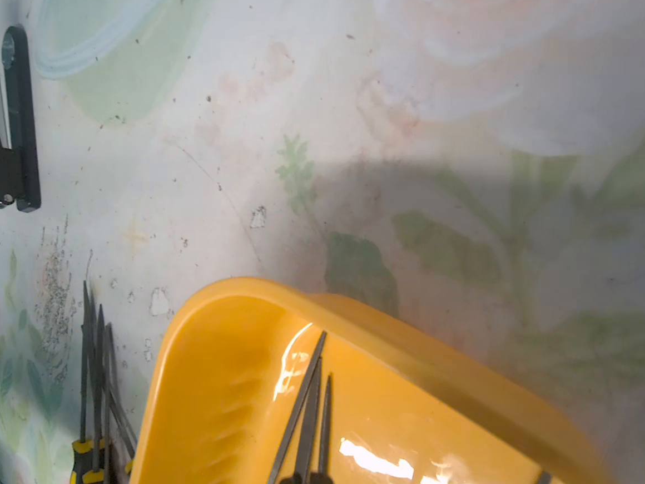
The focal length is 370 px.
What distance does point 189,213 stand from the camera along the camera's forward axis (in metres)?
0.227

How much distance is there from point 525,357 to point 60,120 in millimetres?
362

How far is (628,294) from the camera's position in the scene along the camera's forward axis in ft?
0.413

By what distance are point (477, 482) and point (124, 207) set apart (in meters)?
0.258

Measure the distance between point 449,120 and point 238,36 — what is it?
0.404 ft

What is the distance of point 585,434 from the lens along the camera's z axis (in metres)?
0.129

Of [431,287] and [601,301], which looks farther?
[431,287]

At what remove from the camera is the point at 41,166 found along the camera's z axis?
323 millimetres

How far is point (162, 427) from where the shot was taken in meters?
0.146

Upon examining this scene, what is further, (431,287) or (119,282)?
(119,282)

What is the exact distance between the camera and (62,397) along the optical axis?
311 millimetres

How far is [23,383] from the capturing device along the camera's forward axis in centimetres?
35.1

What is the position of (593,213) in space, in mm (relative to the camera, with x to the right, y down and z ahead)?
(88, -8, 132)

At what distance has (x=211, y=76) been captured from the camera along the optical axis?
218 millimetres

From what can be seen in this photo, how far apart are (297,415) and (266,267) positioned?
0.071 metres

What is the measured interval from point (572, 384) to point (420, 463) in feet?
0.207

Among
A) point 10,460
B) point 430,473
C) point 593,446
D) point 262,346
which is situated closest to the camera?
point 593,446

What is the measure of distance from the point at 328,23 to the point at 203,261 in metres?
0.133

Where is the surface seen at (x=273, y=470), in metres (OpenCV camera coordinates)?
(-0.025, 0.109, 0.182)

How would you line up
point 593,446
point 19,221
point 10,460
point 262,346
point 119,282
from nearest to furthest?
point 593,446
point 262,346
point 119,282
point 19,221
point 10,460

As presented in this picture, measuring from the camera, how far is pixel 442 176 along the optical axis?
0.155m

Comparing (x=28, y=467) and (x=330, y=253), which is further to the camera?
(x=28, y=467)

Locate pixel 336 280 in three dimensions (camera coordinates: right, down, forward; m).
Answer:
(0.006, 0.017, 0.176)
